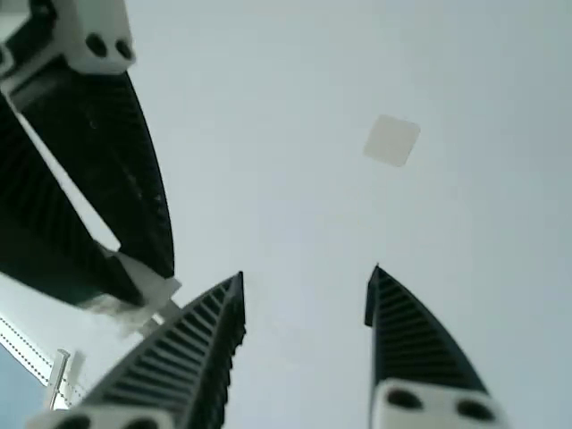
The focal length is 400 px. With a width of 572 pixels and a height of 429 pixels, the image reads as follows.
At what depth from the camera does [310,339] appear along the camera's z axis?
53.1 cm

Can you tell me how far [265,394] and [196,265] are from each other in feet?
0.70

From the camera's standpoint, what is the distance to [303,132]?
0.55m

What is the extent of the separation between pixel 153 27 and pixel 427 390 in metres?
0.76

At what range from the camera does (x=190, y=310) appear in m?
0.11

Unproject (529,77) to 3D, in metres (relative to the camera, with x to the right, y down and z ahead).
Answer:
(0.269, -0.152, 0.442)

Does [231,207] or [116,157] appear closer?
[116,157]

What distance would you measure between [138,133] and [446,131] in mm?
426

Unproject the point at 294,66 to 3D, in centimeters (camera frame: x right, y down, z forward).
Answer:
(1.4, -21.0, 56.7)

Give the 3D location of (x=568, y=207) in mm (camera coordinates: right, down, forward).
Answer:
(290, -8, 412)

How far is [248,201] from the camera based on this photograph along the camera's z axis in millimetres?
590

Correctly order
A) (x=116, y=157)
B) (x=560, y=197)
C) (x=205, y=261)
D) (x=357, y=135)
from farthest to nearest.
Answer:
(x=205, y=261), (x=357, y=135), (x=560, y=197), (x=116, y=157)

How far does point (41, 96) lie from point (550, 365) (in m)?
0.48

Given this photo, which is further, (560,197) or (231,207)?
(231,207)

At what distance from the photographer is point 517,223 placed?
0.43 metres

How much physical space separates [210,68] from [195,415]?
0.63 m

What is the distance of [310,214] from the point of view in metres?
0.54

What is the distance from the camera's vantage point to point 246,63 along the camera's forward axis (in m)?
0.60

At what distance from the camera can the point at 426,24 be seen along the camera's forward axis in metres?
0.49

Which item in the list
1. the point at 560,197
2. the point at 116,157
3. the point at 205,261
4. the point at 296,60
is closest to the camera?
the point at 116,157

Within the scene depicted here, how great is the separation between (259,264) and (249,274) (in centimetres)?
2.2

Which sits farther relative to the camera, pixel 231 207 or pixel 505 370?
pixel 231 207

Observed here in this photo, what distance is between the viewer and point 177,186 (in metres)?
0.65
